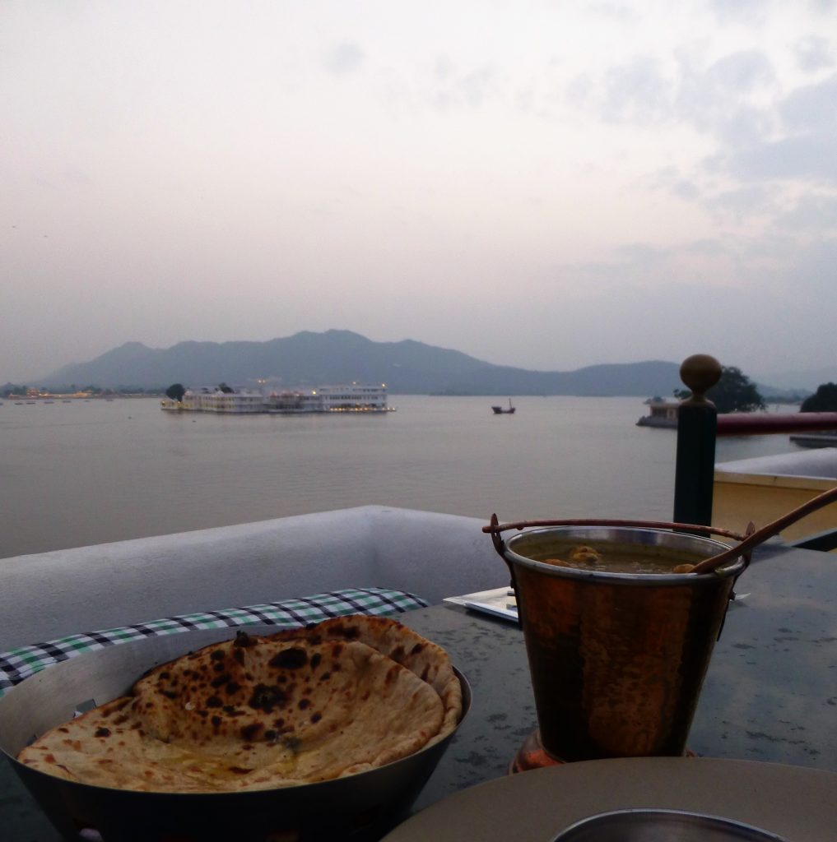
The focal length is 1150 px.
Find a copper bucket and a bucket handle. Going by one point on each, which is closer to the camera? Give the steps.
Copper bucket: pixel (616, 636), depth ≈ 53.2 cm
Bucket handle: pixel (669, 525), depth ≈ 60.6 cm
Comparison: 53.2 < 60.6
Closer to the camera: copper bucket
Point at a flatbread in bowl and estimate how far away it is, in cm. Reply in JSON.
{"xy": [264, 713], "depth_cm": 59.9}
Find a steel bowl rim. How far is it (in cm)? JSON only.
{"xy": [619, 575], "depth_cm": 52.1}
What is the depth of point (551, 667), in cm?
55.7
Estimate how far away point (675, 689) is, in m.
0.545
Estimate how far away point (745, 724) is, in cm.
68.3
